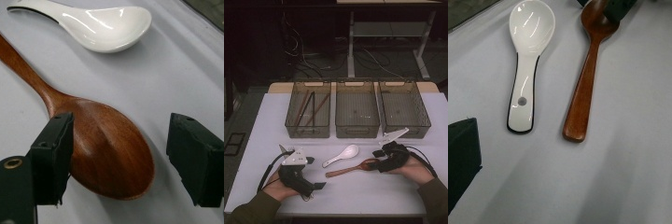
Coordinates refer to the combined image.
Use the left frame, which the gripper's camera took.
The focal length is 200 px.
Prompt: How much distance lies between the white ceramic spoon at (99, 21) and point (135, 9), point to point?
Response: My estimate is 2.5 cm.

Prompt: Say the depth of point (116, 185).
Response: Point (116, 185) sits about 8.8 cm away.

Prompt: What's the camera's distance to the brown wooden spoon at (90, 135)?
Response: That's 9.7 cm.

